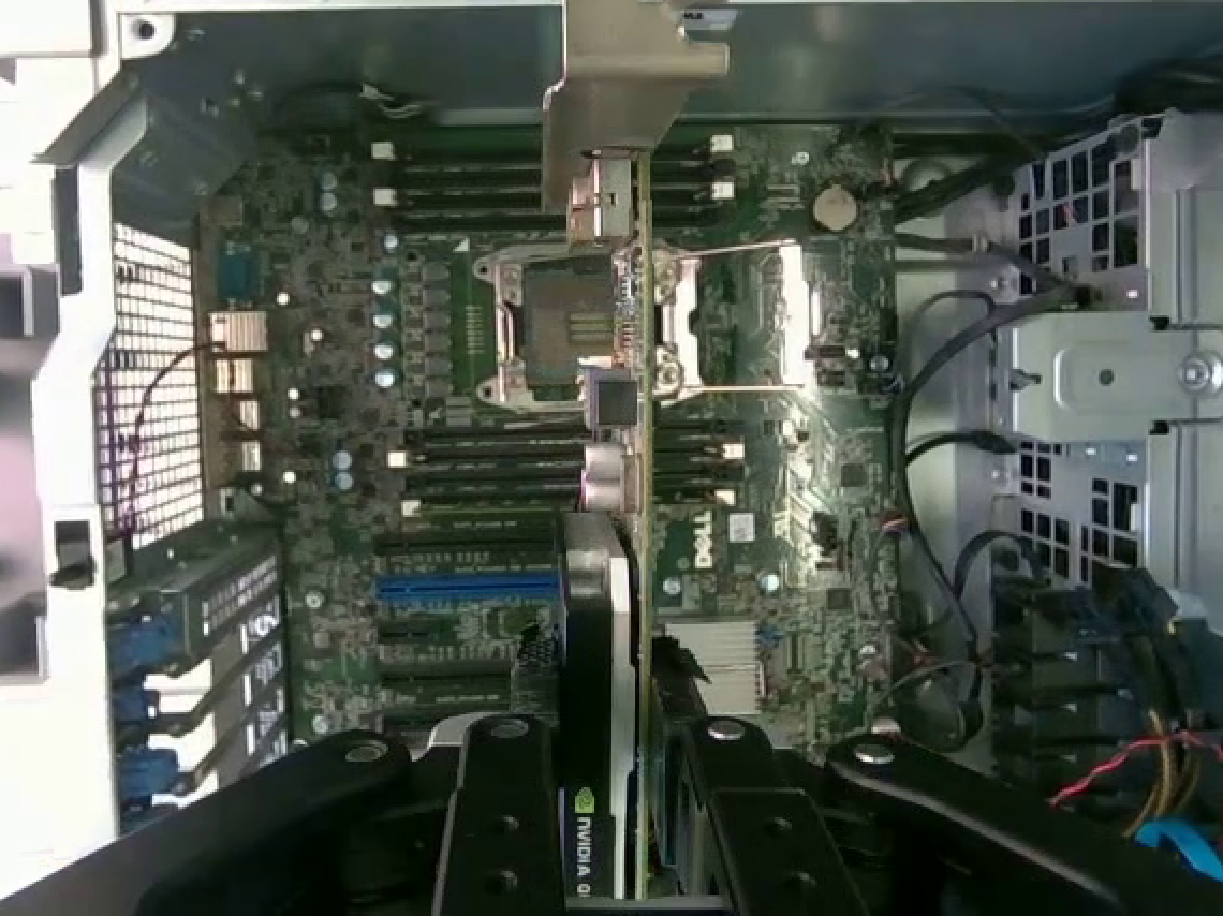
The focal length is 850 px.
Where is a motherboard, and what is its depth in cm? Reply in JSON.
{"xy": [413, 324], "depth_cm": 38.2}
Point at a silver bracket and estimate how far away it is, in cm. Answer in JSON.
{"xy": [1095, 374], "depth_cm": 31.3}
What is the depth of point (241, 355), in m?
0.355
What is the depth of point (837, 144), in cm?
38.7
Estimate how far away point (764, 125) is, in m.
0.383
